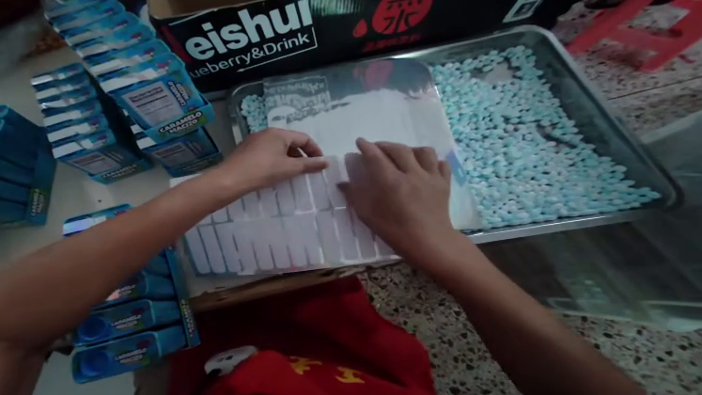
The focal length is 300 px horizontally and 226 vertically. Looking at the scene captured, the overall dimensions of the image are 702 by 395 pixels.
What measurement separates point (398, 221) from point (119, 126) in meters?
0.38

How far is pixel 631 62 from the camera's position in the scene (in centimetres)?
168.7

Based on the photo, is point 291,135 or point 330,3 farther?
point 330,3

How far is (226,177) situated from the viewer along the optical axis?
0.24m

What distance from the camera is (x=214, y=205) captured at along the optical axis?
0.763ft

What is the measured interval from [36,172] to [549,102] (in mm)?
769

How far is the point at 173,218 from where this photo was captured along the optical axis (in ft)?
0.70

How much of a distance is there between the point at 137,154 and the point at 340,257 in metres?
0.33

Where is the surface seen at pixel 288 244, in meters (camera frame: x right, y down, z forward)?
(-0.071, 0.072, 0.335)

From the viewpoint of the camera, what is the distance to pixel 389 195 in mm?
288

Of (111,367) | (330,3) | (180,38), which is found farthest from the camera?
(330,3)

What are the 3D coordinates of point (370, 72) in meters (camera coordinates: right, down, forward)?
(0.024, -0.256, 0.504)

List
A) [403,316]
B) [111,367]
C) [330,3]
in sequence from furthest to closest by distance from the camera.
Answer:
1. [403,316]
2. [330,3]
3. [111,367]

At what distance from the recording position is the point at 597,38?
1.73 metres

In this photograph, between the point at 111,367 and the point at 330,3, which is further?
the point at 330,3

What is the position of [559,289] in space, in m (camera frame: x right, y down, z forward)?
(0.414, 0.253, 0.731)

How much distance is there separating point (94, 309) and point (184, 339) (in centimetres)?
10.2

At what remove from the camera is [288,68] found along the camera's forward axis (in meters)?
0.47

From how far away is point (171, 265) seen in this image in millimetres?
325

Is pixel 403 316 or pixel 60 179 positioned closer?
pixel 60 179

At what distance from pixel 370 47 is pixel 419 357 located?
1.952ft

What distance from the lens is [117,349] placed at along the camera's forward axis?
0.23 metres

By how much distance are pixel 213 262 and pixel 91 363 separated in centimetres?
16.6
